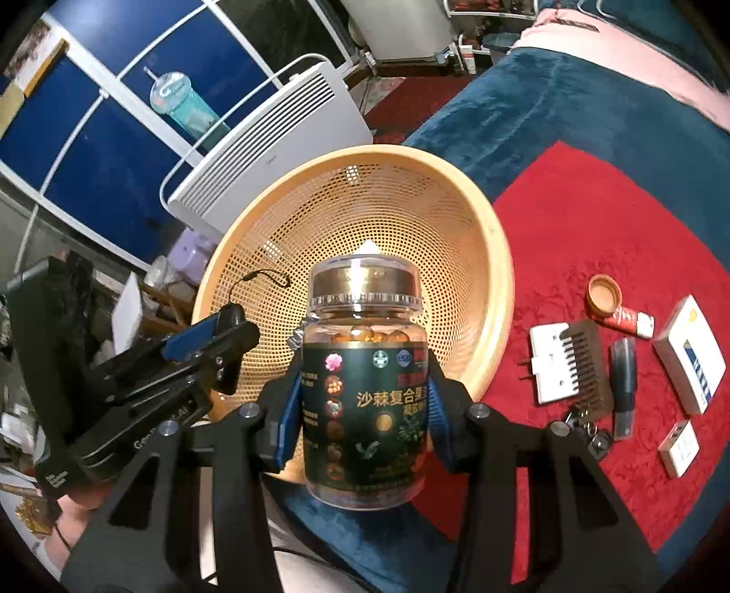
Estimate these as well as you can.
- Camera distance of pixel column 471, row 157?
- The camera is 0.303 m from pixel column 471, row 157.
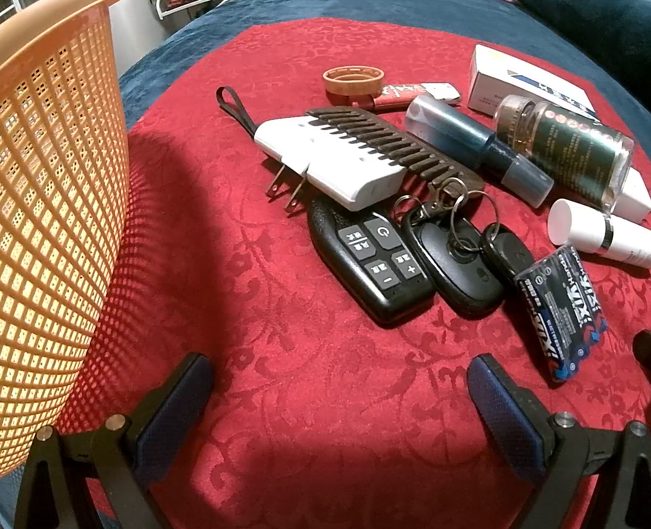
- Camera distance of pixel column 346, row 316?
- The camera is 0.101 m from pixel column 346, row 316.
